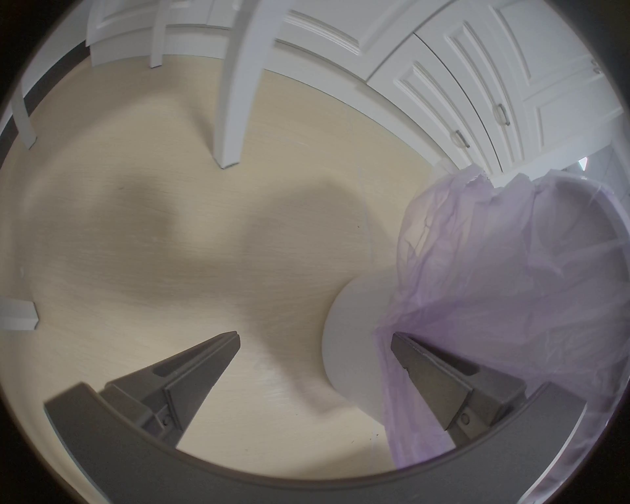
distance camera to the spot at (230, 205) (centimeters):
17.9
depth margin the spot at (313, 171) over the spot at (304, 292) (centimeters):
5.8
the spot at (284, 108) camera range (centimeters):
26.6
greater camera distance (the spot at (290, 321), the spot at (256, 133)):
spot at (256, 133)
